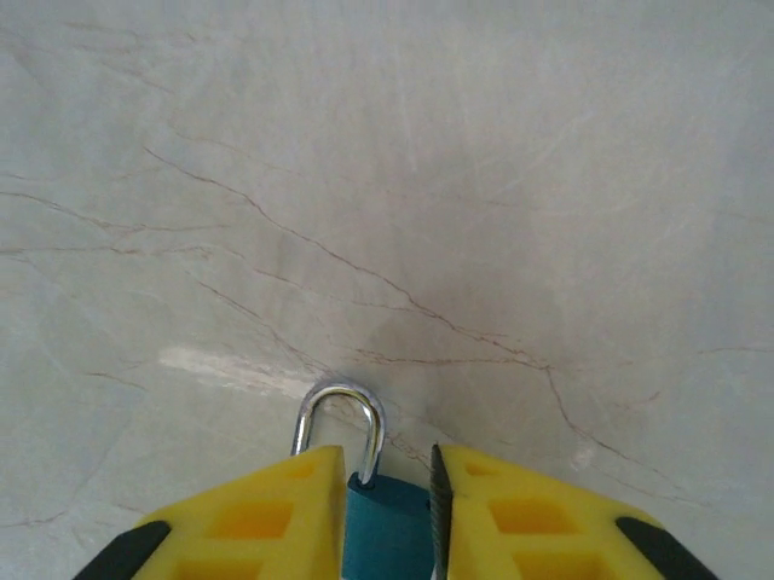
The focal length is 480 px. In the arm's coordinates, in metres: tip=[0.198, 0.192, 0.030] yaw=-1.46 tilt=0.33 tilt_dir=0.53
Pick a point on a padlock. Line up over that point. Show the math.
Padlock: at (387, 532)
Spot straight below the gripper: (400, 424)
Error right in the picture ≈ -0.003 m
Error up in the picture ≈ -0.023 m
Picture right, in the arm's axes = (cos(yaw), sin(yaw)) = (cos(-1.46), sin(-1.46)) = (0.111, -0.994)
Picture up, in the arm's axes = (-sin(yaw), cos(yaw)) = (0.994, 0.111)
Move = error right * picture right + error up * picture up = -0.003 * (0.111, -0.994) + (-0.023) * (0.994, 0.111) = (-0.023, 0.000) m
New position = tip + move = (0.198, 0.192) + (-0.023, 0.000) = (0.175, 0.192) m
Length of the move = sqrt((-0.023)^2 + 0.000^2) = 0.023 m
Lined up before moving (within 0.02 m)? 0.023 >= 0.02, so no
